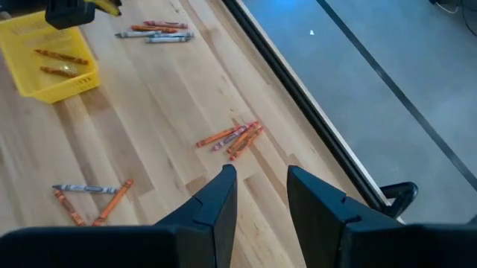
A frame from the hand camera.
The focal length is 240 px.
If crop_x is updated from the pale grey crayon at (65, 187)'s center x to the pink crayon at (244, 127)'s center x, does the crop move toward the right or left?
right
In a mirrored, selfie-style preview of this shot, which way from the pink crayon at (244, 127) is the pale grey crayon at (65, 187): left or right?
right
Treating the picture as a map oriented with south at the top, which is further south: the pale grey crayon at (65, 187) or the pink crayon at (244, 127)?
the pink crayon
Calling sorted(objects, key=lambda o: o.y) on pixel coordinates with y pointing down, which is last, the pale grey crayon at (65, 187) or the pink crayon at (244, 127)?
the pale grey crayon
